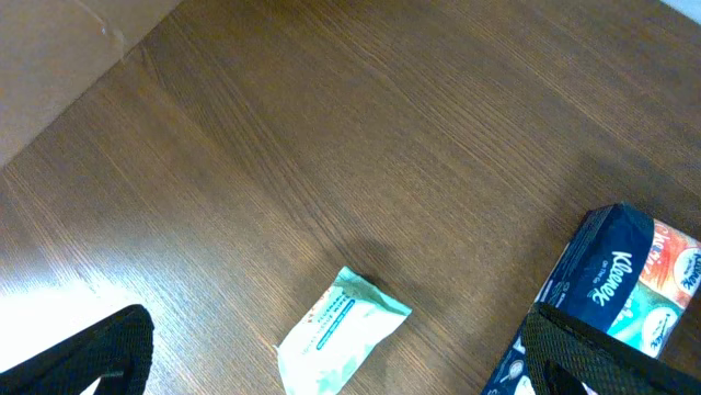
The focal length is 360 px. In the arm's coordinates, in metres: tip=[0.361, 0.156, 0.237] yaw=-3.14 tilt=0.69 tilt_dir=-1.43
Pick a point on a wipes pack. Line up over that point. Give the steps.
Wipes pack: pixel (354, 316)
Spot straight below the gripper: (376, 295)
Offset right in the picture: about -0.018 m
Offset up in the picture: about -0.017 m
Picture right, in the arm's axes = (cos(yaw), sin(yaw)) = (cos(-3.14), sin(-3.14)) = (-1.000, -0.002)
Picture up, in the arm's axes = (-sin(yaw), cos(yaw)) = (0.002, -1.000)
Move = offset right * picture right + offset up * picture up = -0.018 * (-1.000, -0.002) + (-0.017) * (0.002, -1.000) = (0.018, 0.017) m
New position = tip + move = (0.361, 0.156) + (0.018, 0.017) = (0.379, 0.173) m
Distance to move = sqrt(0.018^2 + 0.017^2) = 0.025 m
Lined up before the move (within 0.02 m)? 0.025 >= 0.02, so no
